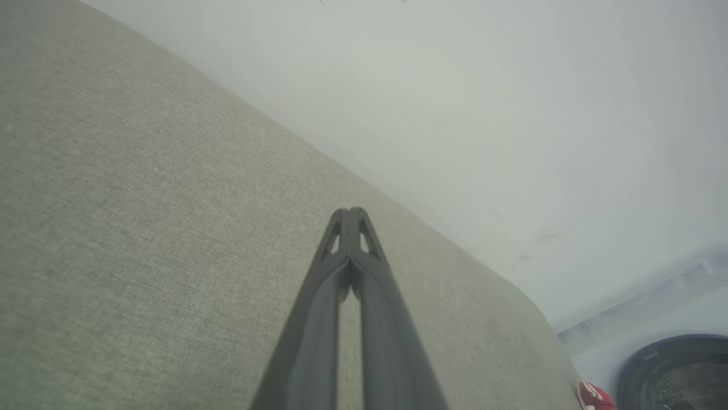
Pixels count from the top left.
Who's farther from the camera here, point (668,180) or point (263,45)?
=> point (668,180)
I want to know how far point (668,180) is from point (367,167).
=> 773 millimetres
What distance separates point (359,114) from point (74,262)?
=> 523 millimetres
How far are point (401,102) and point (263,45) from each other?
=> 293 millimetres
